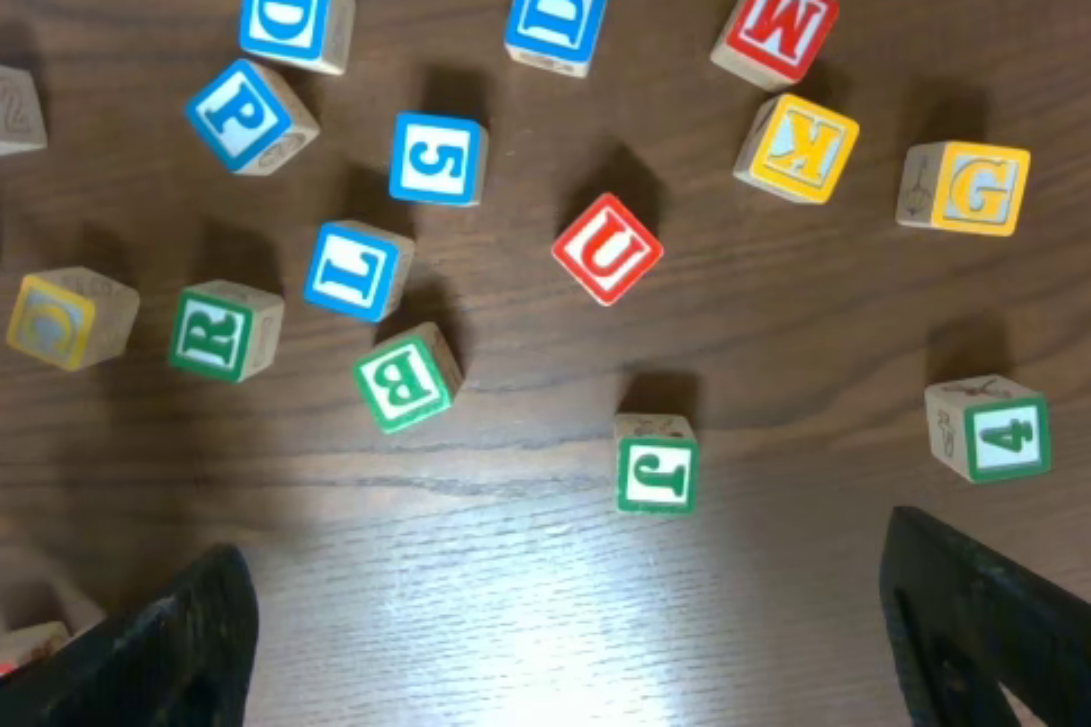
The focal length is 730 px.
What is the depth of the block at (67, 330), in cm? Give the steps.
Real size: about 4.0 cm
Edges: (56, 366), (88, 270)
Size in the image = sqrt((88 - 56)^2 + (366 - 270)^2) = 101 px
Distance from the camera = focal length * real size / size in the image = 730 * 4.0 / 101 = 28.9 cm
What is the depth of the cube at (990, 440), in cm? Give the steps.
Real size: about 3.9 cm
Edges: (981, 377), (996, 479)
Size in the image = sqrt((996 - 981)^2 + (479 - 377)^2) = 103 px
Distance from the camera = focal length * real size / size in the image = 730 * 3.9 / 103 = 27.6 cm
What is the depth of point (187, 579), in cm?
8.2
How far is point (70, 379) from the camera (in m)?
0.31
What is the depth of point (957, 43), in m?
0.28
